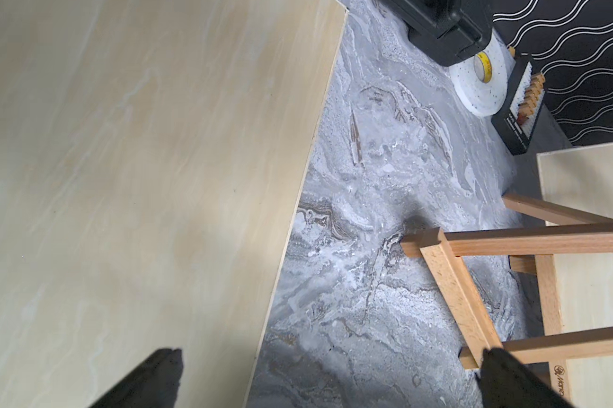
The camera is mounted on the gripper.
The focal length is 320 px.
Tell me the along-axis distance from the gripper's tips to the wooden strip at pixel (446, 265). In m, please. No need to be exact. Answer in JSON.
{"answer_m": 0.16}
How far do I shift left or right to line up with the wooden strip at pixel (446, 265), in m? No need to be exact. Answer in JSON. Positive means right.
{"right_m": 0.10}
